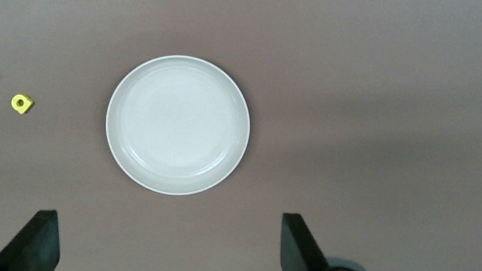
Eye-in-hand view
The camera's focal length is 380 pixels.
the plate at <177, 113>, width
No need to be exact.
20 centimeters.
